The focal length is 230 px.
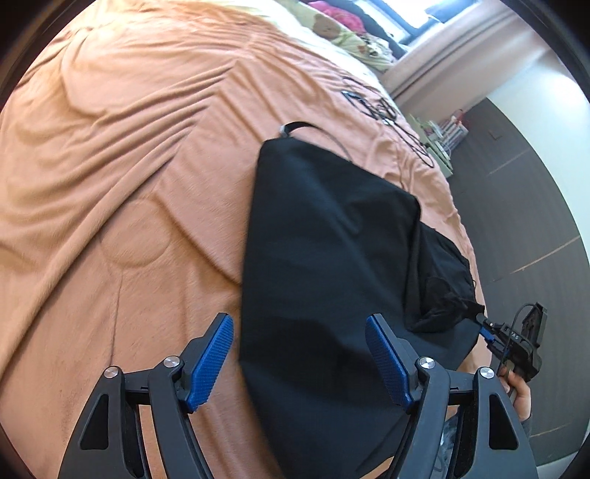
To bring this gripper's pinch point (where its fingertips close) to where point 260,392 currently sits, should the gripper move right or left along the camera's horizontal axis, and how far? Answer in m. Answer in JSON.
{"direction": "left", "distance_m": 0.022}

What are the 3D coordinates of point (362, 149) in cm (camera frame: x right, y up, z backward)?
(11.8, 18.7, -35.9)

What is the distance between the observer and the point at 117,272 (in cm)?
11.1

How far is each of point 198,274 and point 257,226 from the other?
5.7cm

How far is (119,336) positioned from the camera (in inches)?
3.89

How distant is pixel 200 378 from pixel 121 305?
0.08 metres

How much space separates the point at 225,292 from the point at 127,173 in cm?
11.7

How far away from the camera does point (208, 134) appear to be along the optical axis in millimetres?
196

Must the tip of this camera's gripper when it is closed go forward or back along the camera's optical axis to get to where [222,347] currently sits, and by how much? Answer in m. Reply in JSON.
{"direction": "back", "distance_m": 0.035}

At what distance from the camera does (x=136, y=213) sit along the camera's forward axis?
131 mm

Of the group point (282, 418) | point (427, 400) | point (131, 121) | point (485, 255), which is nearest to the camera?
point (427, 400)

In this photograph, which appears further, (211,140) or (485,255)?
(485,255)

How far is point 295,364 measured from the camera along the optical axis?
14.0 cm

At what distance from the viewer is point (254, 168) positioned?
21.2cm

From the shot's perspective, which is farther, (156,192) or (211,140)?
(211,140)

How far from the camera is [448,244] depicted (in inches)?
14.89

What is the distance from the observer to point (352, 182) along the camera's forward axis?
0.22 meters

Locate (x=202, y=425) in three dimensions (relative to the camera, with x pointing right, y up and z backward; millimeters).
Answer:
(-58, -106, -102)

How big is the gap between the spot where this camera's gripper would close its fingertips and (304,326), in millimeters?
21

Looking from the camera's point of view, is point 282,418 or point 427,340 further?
point 427,340

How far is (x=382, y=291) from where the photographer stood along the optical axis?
0.21 metres

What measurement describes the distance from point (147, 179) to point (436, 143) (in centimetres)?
170.5

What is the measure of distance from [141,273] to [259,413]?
0.390 ft

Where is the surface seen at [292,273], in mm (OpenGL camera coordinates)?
(-3, -13, -160)

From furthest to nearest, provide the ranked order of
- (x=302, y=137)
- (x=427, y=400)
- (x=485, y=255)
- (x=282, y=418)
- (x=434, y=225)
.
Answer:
1. (x=485, y=255)
2. (x=434, y=225)
3. (x=302, y=137)
4. (x=282, y=418)
5. (x=427, y=400)

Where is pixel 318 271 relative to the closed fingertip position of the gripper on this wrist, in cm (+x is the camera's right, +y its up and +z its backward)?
(1.7, 2.2, -3.8)

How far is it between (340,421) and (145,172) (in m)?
0.23
